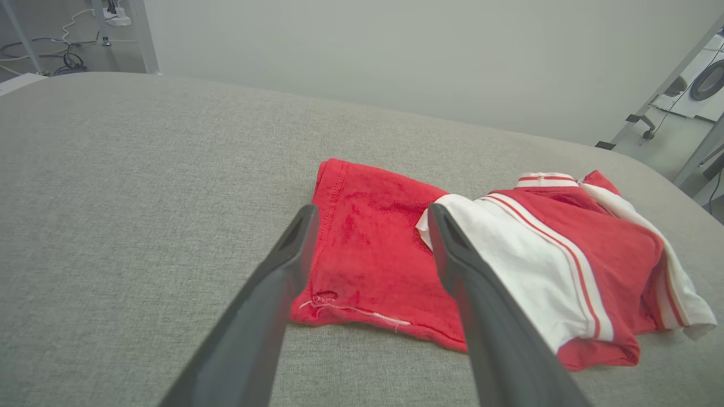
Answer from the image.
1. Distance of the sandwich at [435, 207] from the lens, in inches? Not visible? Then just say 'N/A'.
N/A
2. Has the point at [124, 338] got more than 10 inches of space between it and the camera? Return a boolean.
False
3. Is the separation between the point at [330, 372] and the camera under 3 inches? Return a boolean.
False
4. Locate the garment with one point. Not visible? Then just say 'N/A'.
[373, 255]
